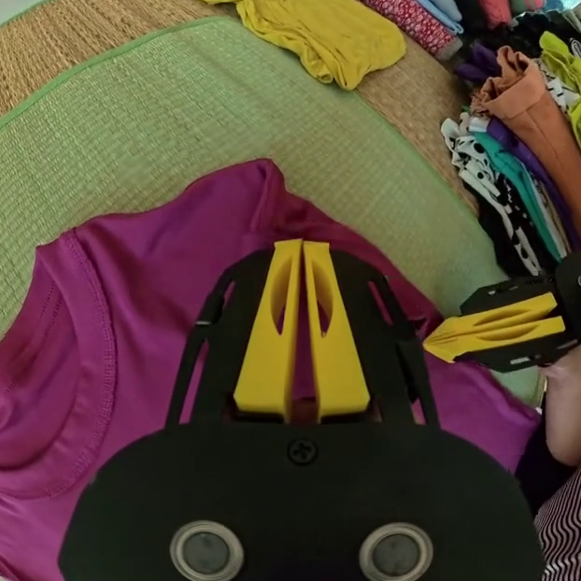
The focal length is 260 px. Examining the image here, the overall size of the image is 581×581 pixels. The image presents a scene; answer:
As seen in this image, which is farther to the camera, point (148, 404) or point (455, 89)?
point (455, 89)

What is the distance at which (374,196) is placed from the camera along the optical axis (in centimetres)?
26.4

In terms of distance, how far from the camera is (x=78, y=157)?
0.539ft

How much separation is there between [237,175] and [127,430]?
210 mm

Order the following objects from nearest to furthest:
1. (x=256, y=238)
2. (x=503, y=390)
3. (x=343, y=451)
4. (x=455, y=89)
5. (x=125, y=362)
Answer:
1. (x=343, y=451)
2. (x=125, y=362)
3. (x=256, y=238)
4. (x=503, y=390)
5. (x=455, y=89)

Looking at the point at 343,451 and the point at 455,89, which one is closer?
the point at 343,451

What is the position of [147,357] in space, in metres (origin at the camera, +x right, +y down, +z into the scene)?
(-0.098, 0.048, 0.165)

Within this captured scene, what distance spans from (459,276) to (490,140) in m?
0.227

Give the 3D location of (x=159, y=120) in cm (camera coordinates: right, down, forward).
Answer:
(-12.4, -15.1, 19.2)

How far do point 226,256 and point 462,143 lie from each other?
1.322 ft

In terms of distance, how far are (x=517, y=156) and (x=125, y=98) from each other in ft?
1.567

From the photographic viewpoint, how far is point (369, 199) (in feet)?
0.857

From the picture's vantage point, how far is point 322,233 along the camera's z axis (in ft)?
0.711

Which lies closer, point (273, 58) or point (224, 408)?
point (224, 408)

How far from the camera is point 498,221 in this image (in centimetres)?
32.9

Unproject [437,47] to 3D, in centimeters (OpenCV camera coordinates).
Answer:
(35.2, -56.5, 38.4)

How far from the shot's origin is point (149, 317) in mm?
166

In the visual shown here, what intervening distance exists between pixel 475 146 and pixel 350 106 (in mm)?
227

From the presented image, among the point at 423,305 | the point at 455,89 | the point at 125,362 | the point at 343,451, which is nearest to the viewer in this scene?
the point at 343,451

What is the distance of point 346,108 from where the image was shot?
0.272m

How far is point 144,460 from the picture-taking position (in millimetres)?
50

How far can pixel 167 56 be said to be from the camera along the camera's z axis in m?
0.200

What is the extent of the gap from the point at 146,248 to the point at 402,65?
0.550 m
